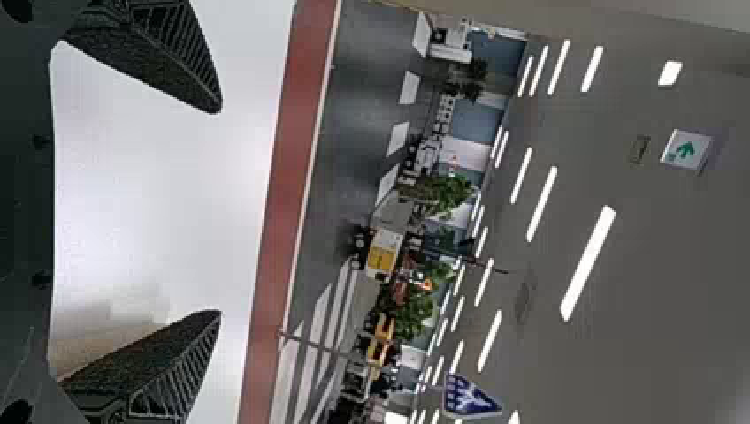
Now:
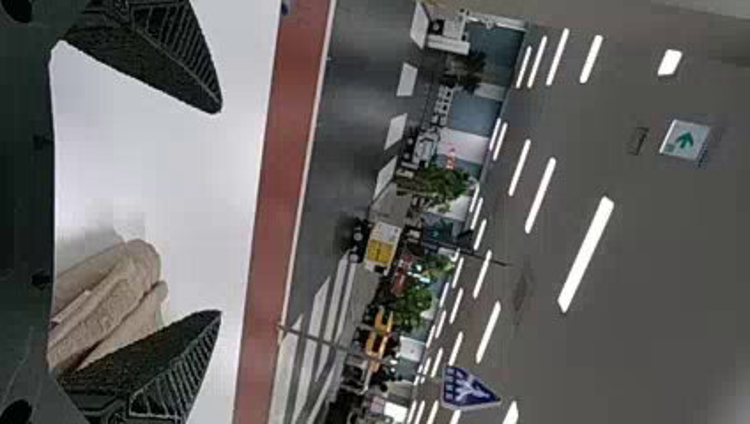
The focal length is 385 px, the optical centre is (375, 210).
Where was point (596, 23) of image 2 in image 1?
[594, 32]
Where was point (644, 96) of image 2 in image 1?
[645, 105]
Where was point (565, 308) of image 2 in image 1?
[567, 316]
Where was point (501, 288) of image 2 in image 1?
[502, 296]
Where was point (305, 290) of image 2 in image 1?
[306, 297]
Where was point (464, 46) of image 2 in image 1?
[466, 55]
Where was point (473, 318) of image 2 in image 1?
[474, 326]
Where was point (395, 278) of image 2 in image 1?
[396, 285]
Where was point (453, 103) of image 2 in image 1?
[455, 111]
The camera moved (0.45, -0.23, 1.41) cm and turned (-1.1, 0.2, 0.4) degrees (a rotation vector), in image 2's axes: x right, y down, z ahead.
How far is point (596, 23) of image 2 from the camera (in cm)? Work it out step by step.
Same point in image 1: (594, 32)
Lens distortion: small
With the camera's turn undone = (594, 32) rotated by (1.1, -0.2, -0.4) degrees = (593, 22)
Shift in x = 593 - 596 = -3 px, too small to triangulate
Estimated depth ≈ 202.0 cm
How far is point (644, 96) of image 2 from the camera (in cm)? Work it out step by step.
Same point in image 1: (645, 105)
Lens distortion: small
With the camera's turn undone = (645, 105) rotated by (1.1, -0.2, -0.4) degrees = (644, 95)
Shift in y = 95 - 96 = -1 px, too small to triangulate
Estimated depth ≈ 359.9 cm
